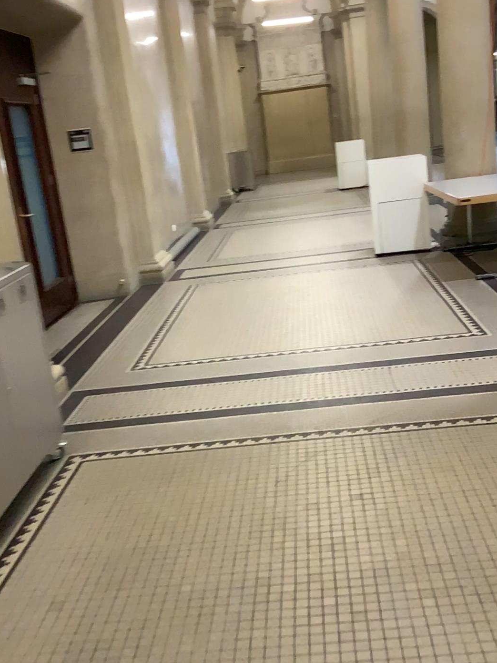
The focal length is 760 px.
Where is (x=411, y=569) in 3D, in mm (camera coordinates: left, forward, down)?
(-549, 2579, 799)

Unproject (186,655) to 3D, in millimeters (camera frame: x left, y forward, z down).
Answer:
(184, 2315, 966)

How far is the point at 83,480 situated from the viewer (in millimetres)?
3601

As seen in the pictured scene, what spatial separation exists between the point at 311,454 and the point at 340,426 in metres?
0.32

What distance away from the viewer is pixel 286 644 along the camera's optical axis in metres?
2.30

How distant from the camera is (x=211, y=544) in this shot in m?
2.90

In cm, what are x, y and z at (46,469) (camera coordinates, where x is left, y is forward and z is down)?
(98, 375, 67)

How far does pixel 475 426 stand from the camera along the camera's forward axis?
361 cm

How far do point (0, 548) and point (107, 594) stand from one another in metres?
0.62

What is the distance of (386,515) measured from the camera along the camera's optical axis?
2.93 metres

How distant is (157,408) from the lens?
4.39 meters

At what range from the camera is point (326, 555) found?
2730mm

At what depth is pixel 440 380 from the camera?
167 inches

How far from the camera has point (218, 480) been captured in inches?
135
